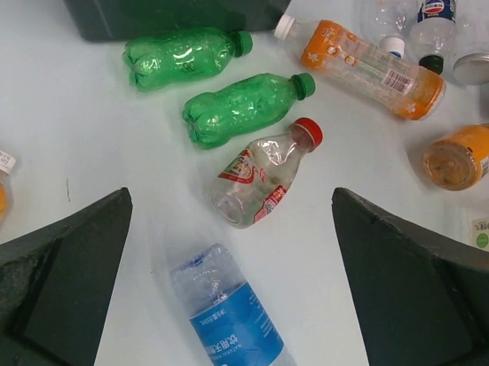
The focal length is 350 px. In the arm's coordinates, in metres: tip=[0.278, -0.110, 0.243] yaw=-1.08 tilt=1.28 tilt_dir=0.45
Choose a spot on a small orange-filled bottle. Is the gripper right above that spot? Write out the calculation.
Small orange-filled bottle: pixel (457, 161)
Where the gripper would land: (200, 253)
Error right in the image ≈ 0.285 m
Error up in the image ≈ 0.102 m
Image right, in the arm's axes = (cos(yaw), sin(yaw)) = (cos(-1.08), sin(-1.08)) = (0.471, -0.882)
Image up, in the arm's axes = (-sin(yaw), cos(yaw)) = (0.882, 0.471)
Move = error right × image right + error up × image up = 0.285 × (0.471, -0.882) + 0.102 × (0.882, 0.471) = (0.224, -0.203) m
New position = tip + move = (0.278, -0.110) + (0.224, -0.203) = (0.502, -0.313) m
Length of the move = √(0.224² + (-0.203)²) = 0.302 m
Lined up (within 0.02 m)? 0.302 ≥ 0.02, so no
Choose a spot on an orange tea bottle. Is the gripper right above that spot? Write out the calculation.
Orange tea bottle: pixel (325, 47)
Where the gripper would land: (200, 253)
Error right in the image ≈ 0.140 m
Error up in the image ≈ 0.240 m
Image right, in the arm's axes = (cos(yaw), sin(yaw)) = (cos(-1.08), sin(-1.08)) = (0.471, -0.882)
Image up, in the arm's axes = (-sin(yaw), cos(yaw)) = (0.882, 0.471)
Move = error right × image right + error up × image up = 0.140 × (0.471, -0.882) + 0.240 × (0.882, 0.471) = (0.278, -0.010) m
New position = tip + move = (0.278, -0.110) + (0.278, -0.010) = (0.556, -0.120) m
Length of the move = √(0.278² + (-0.010)²) = 0.278 m
Lined up (within 0.02 m)? 0.278 ≥ 0.02, so no
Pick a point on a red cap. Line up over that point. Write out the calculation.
Red cap: pixel (307, 124)
Where the gripper would land: (200, 253)
Error right in the image ≈ 0.118 m
Error up in the image ≈ 0.146 m
Image right, in the arm's axes = (cos(yaw), sin(yaw)) = (cos(-1.08), sin(-1.08)) = (0.471, -0.882)
Image up, in the arm's axes = (-sin(yaw), cos(yaw)) = (0.882, 0.471)
Move = error right × image right + error up × image up = 0.118 × (0.471, -0.882) + 0.146 × (0.882, 0.471) = (0.184, -0.035) m
New position = tip + move = (0.278, -0.110) + (0.184, -0.035) = (0.462, -0.145) m
Length of the move = √(0.184² + (-0.035)²) = 0.187 m
Already lined up (within 0.02 m)? 0.187 ≥ 0.02, so no
